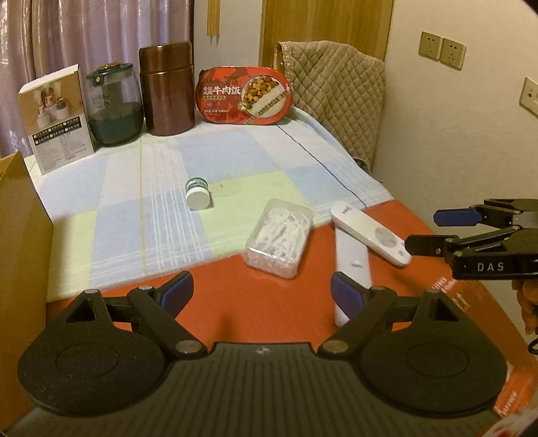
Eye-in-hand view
Q: Does a rightward nudge carry the white remote toward the centre or away from the centre of the image?
A: Away from the centre.
Q: If the gripper always grabs whichever remaining object is closest to the camera, would it grab the white remote earlier than the brown canister?
A: Yes.
Q: If you convert top-origin pixel y to y-up coordinates using y' = height - y, which has the larger y', the white remote or the brown canister?
A: The brown canister.
Q: First claim: the white remote is closer to the camera than the brown canister. Second claim: the brown canister is closer to the camera than the white remote. Which should be rejected, the second claim or the first claim?
A: The second claim.
Q: To pass between the white remote and the brown canister without going around either, which side of the brown canister should the fingers skim past, right or left?
A: Right.
